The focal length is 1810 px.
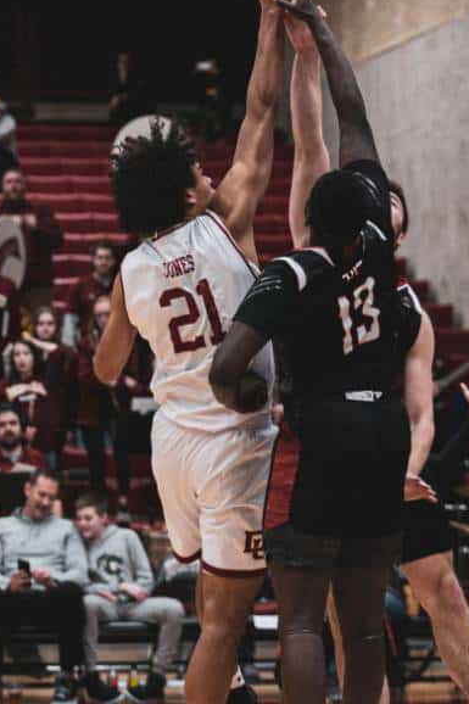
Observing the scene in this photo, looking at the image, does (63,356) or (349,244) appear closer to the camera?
(349,244)

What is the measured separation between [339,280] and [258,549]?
0.78 metres

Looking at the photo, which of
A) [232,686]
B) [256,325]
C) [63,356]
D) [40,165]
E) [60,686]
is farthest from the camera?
[40,165]

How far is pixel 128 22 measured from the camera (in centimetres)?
2161

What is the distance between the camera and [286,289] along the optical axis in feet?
14.9

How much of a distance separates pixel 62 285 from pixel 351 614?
10693 millimetres

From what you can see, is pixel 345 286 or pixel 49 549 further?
pixel 49 549

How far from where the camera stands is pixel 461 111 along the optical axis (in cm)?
1524

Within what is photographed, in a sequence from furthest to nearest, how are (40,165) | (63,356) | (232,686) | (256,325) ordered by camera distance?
(40,165) → (63,356) → (232,686) → (256,325)

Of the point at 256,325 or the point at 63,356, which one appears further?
the point at 63,356

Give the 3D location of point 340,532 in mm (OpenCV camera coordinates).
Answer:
(270, 460, 4641)

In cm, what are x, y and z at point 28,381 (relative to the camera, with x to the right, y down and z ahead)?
(-140, 20, 1226)

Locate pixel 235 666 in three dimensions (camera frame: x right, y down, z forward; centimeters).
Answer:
(0, 86, 501)

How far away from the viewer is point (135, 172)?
195 inches

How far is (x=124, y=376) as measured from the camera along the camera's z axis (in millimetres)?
12586

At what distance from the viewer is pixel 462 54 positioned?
15254mm

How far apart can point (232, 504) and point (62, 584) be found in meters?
5.58

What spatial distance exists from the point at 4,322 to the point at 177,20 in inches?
360

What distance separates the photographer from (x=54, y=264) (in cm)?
1572

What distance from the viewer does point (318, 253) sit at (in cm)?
466

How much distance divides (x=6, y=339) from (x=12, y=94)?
8.32 meters

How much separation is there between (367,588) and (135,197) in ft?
4.04

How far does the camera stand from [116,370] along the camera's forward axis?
509cm
